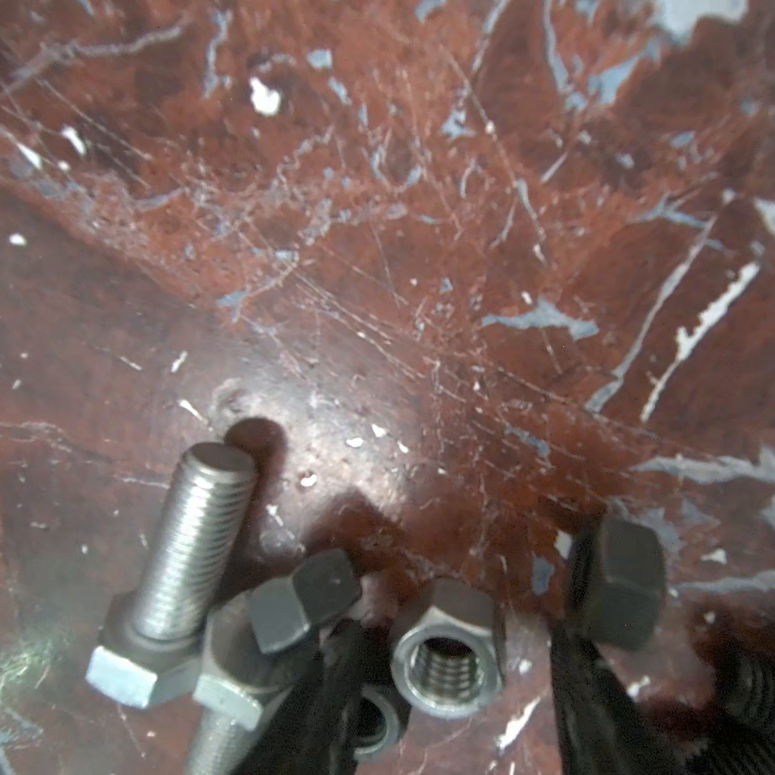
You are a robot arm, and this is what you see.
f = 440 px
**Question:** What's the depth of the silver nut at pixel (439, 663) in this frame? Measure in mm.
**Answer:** 99 millimetres

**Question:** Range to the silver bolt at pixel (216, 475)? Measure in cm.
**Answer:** 8.7 centimetres

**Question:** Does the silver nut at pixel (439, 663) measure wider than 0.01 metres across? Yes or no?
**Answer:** yes

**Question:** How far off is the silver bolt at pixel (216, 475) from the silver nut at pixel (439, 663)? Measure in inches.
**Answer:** 2.5 inches

